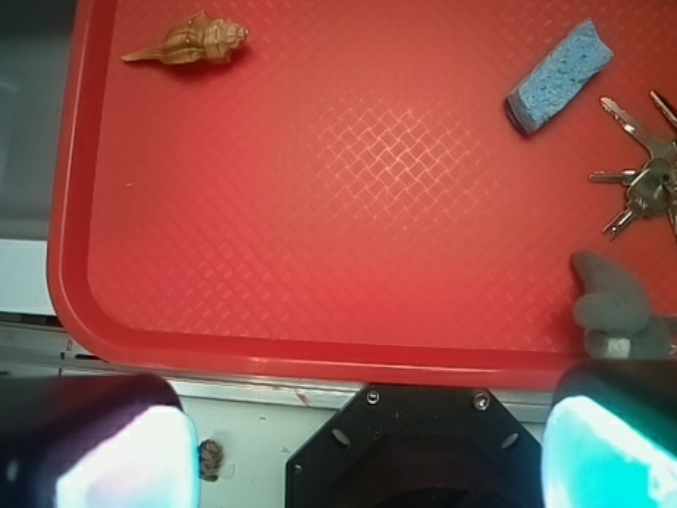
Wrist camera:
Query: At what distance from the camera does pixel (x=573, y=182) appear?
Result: 11.5 in
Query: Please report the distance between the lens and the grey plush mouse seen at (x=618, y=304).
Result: 9.8 in
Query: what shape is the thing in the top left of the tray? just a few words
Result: a pointed spiral, like a spindle
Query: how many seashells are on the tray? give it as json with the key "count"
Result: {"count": 1}
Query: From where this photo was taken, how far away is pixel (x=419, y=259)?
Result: 11.7 in
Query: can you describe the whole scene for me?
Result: a red tray with a textured surface fills most of the view, with a few items near its edges and its middle left empty. there's a brownish shell, a speckled blue piece, a bunch of metal keys and a soft-looking grey object on it. dark gripper parts with bright, glowing tips show at the bottom corners, with a black bolted plate between them.
